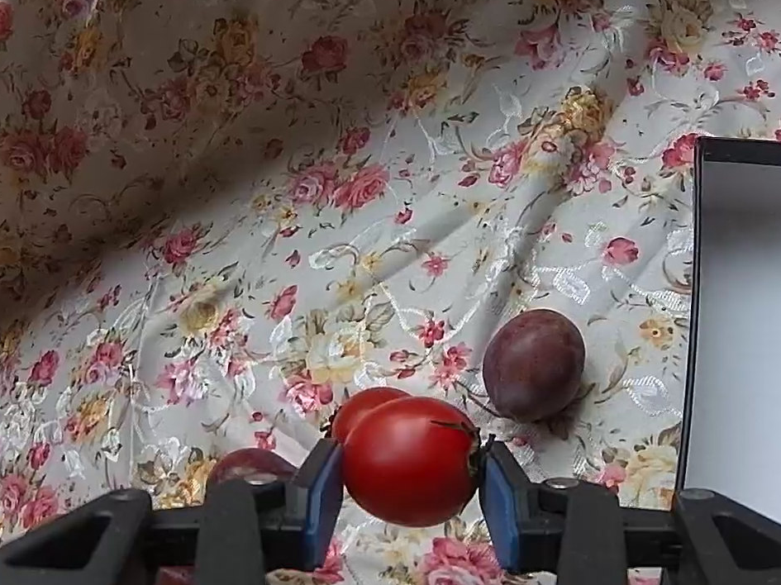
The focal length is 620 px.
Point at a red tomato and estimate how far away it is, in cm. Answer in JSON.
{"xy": [409, 462], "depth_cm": 11.8}
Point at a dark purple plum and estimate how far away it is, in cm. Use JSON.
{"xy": [533, 361], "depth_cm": 19.6}
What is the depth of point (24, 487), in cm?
27.4
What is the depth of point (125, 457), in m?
0.262
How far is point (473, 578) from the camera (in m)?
0.193
